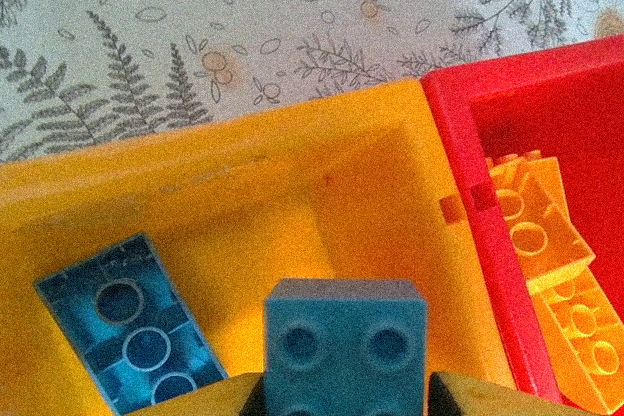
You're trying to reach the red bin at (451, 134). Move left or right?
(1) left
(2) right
2
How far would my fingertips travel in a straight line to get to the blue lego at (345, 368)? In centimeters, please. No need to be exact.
2 centimetres
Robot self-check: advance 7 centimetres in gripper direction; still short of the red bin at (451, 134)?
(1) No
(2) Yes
1
